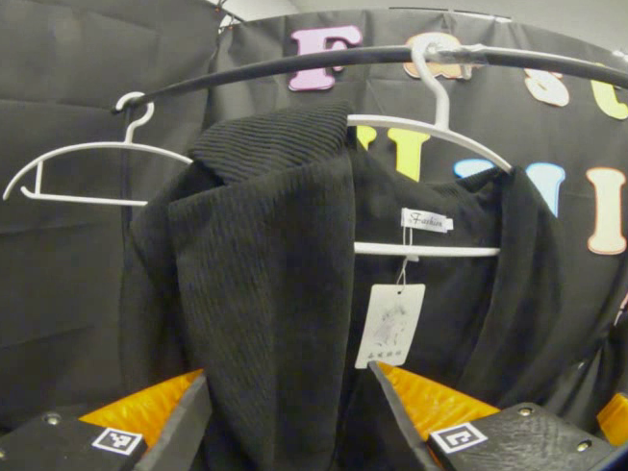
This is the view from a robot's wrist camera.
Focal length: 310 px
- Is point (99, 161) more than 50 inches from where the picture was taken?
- no
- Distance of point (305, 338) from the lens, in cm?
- about 16.4 centimeters
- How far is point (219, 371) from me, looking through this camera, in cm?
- about 14.2 centimeters
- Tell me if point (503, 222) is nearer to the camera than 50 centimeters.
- yes
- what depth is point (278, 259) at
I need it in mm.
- about 152 millimeters
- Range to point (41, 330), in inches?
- about 23.6 inches
